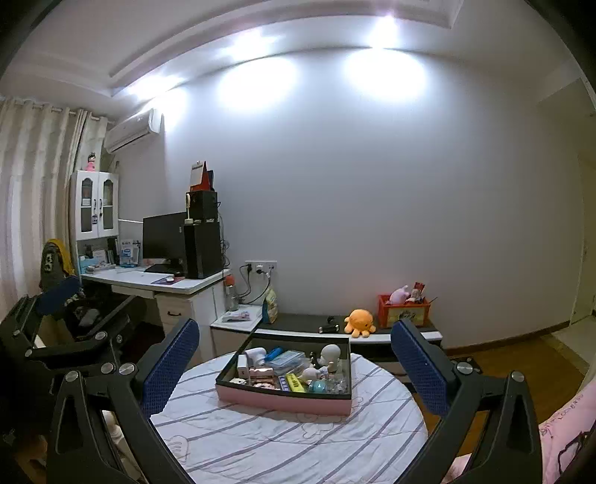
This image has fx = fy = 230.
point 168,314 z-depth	1.26 meters
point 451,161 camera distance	1.28 meters
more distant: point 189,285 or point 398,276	point 398,276
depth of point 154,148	1.76 meters
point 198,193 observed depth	1.39 meters
